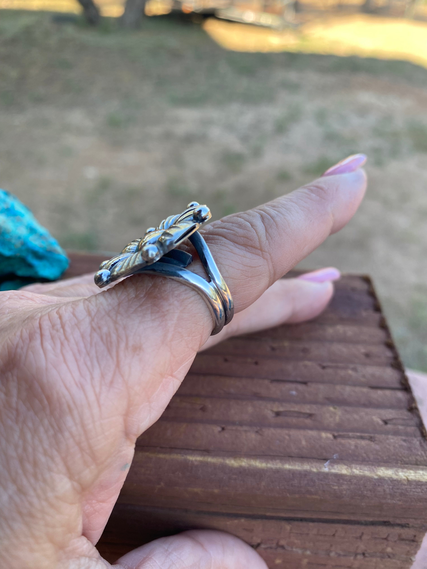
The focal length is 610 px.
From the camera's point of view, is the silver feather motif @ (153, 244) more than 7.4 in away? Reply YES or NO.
NO
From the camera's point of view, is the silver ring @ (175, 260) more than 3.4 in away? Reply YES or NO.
YES
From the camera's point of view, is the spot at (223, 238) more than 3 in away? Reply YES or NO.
YES
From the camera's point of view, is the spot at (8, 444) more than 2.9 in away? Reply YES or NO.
YES
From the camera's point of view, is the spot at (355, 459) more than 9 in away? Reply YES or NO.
NO
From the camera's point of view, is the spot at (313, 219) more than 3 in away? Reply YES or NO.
YES
